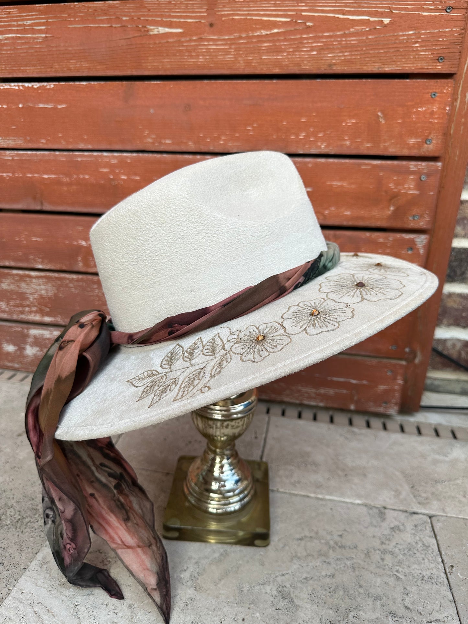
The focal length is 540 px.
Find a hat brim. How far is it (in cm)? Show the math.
Position in the image: (246, 347)
Edge pixels: (59, 425), (433, 275)
Span in pixels = √((433 - 59)² + (425 - 275)²) = 403 px
Physical span ≈ 33.2 cm
Distance from the camera = focal length · physical span / span in pixels = 540 · 33.2 / 403 = 44.5 cm
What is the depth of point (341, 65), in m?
0.673
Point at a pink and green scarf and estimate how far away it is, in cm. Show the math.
Position in the image: (97, 461)
Edge pixels: (60, 568), (328, 243)
Span in pixels = √((328 - 60)² + (568 - 243)²) = 421 px
Physical span ≈ 40.8 cm
Distance from the camera = focal length · physical span / span in pixels = 540 · 40.8 / 421 = 52.3 cm
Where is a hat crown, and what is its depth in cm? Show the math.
Position in the image: (203, 236)
Edge pixels: (102, 281), (306, 193)
Span in pixels = √((306 - 102)² + (281 - 193)²) = 222 px
Physical span ≈ 19.6 cm
Distance from the camera = focal length · physical span / span in pixels = 540 · 19.6 / 222 = 47.7 cm
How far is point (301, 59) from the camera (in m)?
0.679
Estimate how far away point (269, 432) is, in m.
0.806
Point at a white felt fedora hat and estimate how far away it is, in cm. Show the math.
Position in the image: (214, 264)
Edge pixels: (62, 414), (411, 264)
Span in pixels = √((411 - 62)² + (414 - 264)²) = 380 px
Physical span ≈ 33.0 cm
Distance from the camera = focal length · physical span / span in pixels = 540 · 33.0 / 380 = 46.9 cm
